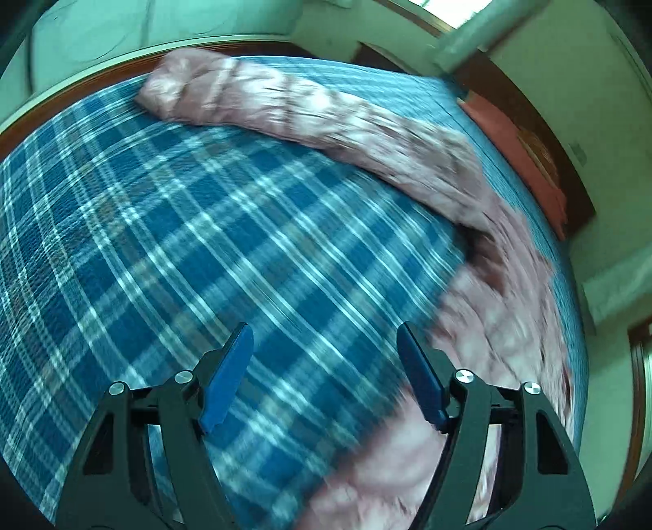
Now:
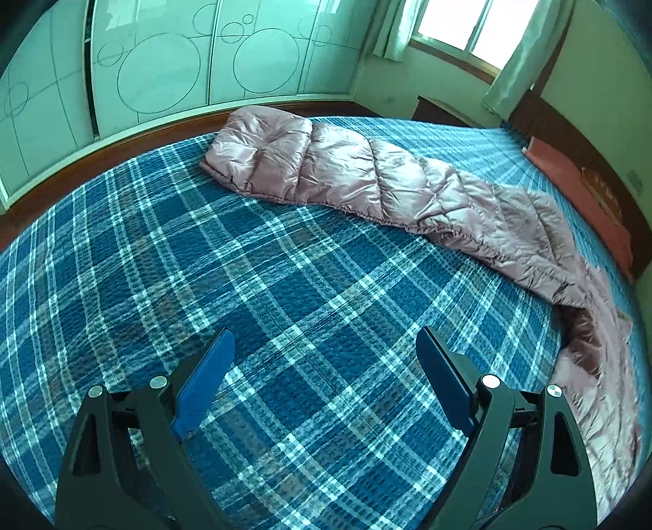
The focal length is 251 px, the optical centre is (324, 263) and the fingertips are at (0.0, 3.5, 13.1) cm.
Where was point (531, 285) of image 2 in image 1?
[429, 202]
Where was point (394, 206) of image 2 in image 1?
[292, 125]
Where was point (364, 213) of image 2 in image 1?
[266, 129]
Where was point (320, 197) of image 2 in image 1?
[230, 118]
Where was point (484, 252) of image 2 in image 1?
[377, 167]
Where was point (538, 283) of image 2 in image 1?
[436, 201]
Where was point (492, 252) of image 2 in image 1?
[387, 168]
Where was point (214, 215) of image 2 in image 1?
[145, 138]
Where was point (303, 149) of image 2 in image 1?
[221, 82]
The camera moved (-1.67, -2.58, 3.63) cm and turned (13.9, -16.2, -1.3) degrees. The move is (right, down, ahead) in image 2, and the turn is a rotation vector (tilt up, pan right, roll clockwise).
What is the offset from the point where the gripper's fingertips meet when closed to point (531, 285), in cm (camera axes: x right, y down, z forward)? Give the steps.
In image 1: (429, 202)
Lens distortion: too large to triangulate
Estimated depth ≈ 16.6 cm
Right of the camera ≈ 18.4 cm
Down from the camera ≈ 1.9 cm
Offset = (right, down, depth) - fingertips = (18.4, 1.9, 16.6) - (0.0, 3.5, 13.1) = (18.4, -1.6, 3.5) cm
Between the fingers? no
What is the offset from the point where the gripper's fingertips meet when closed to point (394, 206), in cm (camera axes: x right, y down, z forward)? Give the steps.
In image 1: (292, 125)
Lens distortion: too large to triangulate
Estimated depth ≈ 17.0 cm
Right of the camera ≈ 5.0 cm
Down from the camera ≈ -4.0 cm
Offset = (right, down, depth) - fingertips = (5.0, -4.0, 17.0) - (0.0, 3.5, 13.1) = (5.0, -7.5, 3.9) cm
Between the fingers? no
